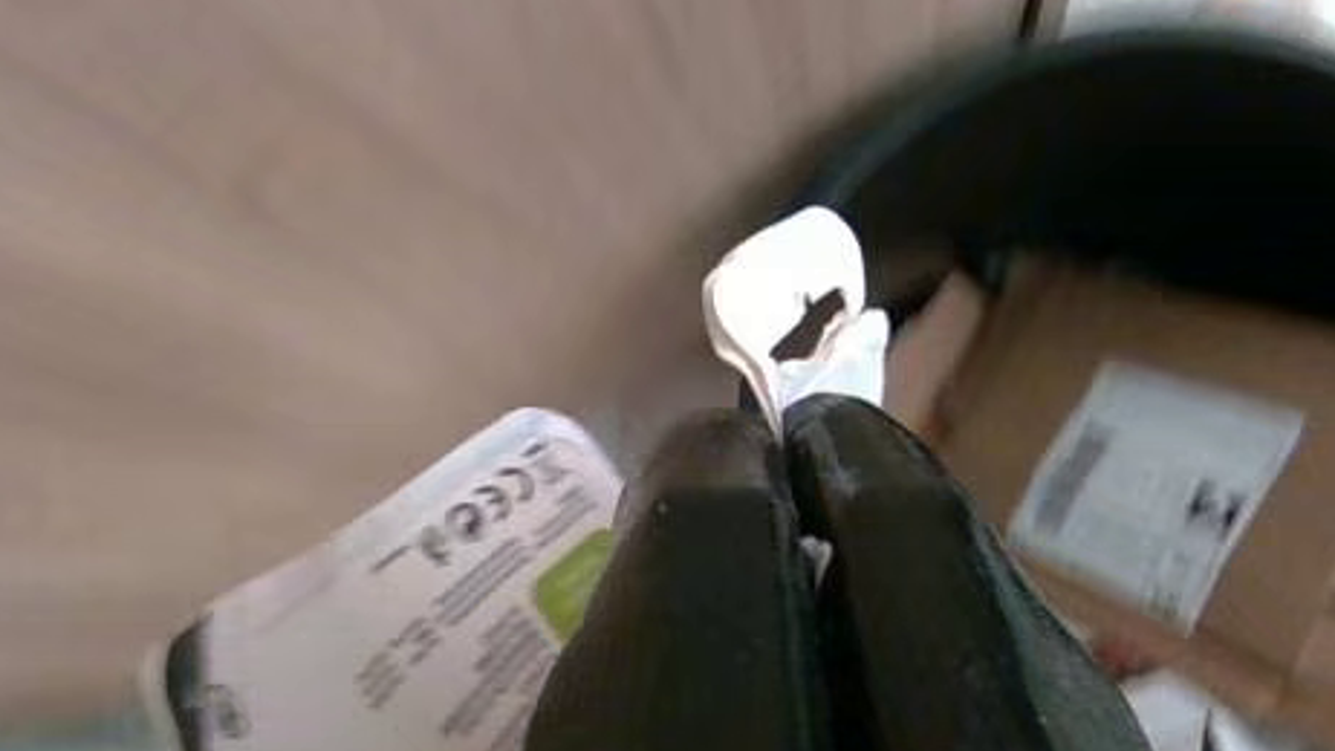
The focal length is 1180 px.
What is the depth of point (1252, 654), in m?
0.408
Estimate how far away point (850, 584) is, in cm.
6.8
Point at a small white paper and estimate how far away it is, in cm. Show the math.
Pixel: (1148, 489)
Endpoints: (1100, 587), (1202, 386)
Span in pixels = √((1202 − 1100)² + (587 − 386)²) = 225 px
Actual span ≈ 8.8 cm
Distance = focal length × actual span / span in pixels = 1180 × 8.8 / 225 = 46.2 cm
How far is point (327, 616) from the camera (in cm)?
13.9
